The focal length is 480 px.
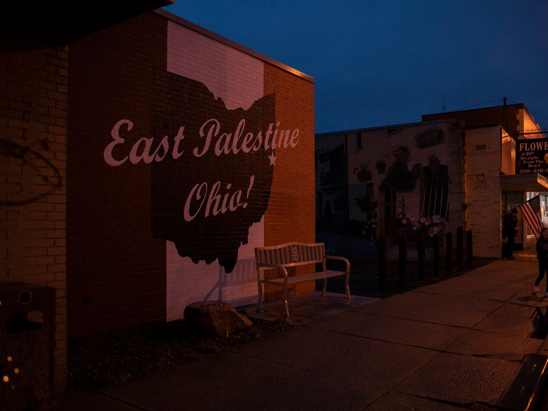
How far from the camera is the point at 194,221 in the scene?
25.1 ft

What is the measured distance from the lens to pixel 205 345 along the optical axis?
19.5 ft

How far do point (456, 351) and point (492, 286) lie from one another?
612 cm

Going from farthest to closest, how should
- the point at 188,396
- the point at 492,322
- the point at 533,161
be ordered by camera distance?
1. the point at 533,161
2. the point at 492,322
3. the point at 188,396

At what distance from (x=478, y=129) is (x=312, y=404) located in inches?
685

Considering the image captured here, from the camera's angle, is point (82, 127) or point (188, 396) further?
point (82, 127)

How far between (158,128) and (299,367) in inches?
157

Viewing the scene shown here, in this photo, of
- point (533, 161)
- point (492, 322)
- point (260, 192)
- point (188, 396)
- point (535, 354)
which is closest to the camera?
point (188, 396)

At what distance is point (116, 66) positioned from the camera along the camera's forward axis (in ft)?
21.5

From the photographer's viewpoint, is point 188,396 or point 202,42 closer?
point 188,396

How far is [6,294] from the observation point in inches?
148

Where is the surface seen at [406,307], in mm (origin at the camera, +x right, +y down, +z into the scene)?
(2403, 1847, 8541)

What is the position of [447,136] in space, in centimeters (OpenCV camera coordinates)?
(689, -273, 1865)

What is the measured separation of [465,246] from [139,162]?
14.2m

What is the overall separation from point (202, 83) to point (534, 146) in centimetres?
1570

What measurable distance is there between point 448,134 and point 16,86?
1701cm

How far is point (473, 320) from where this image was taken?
24.8 ft

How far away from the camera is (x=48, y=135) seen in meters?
4.65

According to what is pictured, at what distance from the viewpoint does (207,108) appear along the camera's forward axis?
7956mm

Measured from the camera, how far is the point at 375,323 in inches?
287

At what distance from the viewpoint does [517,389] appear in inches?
181

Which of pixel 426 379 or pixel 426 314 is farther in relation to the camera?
pixel 426 314

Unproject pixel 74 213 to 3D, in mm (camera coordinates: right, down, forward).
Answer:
(-2478, 94, 6012)
